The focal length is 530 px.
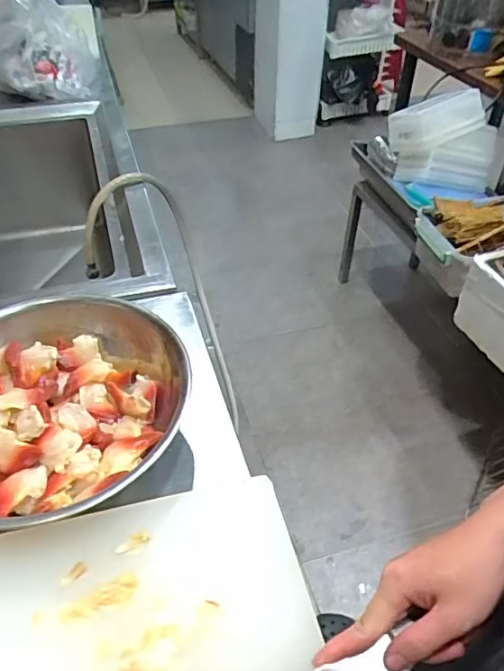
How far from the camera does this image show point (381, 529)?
4.539ft

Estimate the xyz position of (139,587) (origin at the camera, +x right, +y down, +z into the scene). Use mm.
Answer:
(-92, 205, 427)

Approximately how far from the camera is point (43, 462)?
488 mm

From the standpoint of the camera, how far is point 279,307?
6.515 feet

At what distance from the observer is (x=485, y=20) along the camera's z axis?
1.902m

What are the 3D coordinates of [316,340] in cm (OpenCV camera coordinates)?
(22.8, 1.8, 189.5)

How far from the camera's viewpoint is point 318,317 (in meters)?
2.000

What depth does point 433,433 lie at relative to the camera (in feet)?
5.310

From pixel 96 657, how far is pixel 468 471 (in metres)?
1.333

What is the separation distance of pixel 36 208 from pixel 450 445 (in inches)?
52.27

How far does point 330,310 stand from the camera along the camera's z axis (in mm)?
2041

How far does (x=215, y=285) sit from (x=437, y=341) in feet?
2.760

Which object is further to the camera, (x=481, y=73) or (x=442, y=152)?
(x=481, y=73)

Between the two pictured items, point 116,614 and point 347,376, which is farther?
point 347,376

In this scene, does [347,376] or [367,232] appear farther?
[367,232]

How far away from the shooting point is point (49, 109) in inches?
45.29

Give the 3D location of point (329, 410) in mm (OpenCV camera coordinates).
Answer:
(243, 237, 1666)

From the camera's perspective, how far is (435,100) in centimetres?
158.5

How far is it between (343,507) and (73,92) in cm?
123.5

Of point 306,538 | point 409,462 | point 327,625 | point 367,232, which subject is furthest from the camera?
point 367,232

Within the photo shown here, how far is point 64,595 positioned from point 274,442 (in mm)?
1191

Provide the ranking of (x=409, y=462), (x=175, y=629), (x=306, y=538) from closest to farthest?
(x=175, y=629), (x=306, y=538), (x=409, y=462)

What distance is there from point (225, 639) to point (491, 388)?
5.045 ft
